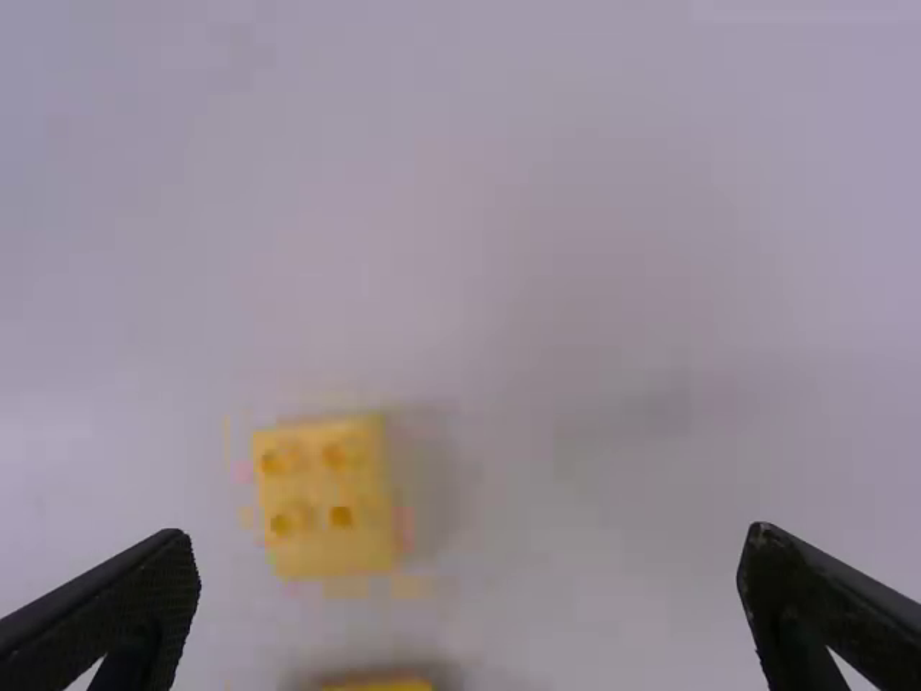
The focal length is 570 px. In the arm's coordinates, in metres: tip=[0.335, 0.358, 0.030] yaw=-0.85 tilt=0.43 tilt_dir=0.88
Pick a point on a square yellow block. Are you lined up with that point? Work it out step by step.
Square yellow block: at (324, 497)
Going straight down, the gripper lands at: (483, 470)
Gap right in the image ≈ -0.038 m
Gap up in the image ≈ -0.001 m
Image right, in the arm's axes = (cos(yaw), sin(yaw)) = (cos(-0.85), sin(-0.85)) = (0.660, -0.751)
Image up, in the arm's axes = (-sin(yaw), cos(yaw)) = (0.751, 0.660)
Move = gap right * image right + gap up * image up = -0.038 * (0.660, -0.751) + (-0.001) * (0.751, 0.660) = (-0.026, 0.028) m
New position = tip + move = (0.335, 0.358) + (-0.026, 0.028) = (0.309, 0.386) m
Distance to move = sqrt((-0.026)^2 + 0.028^2) = 0.038 m
Lined up (within 0.02 m)? 0.038 >= 0.02, so no
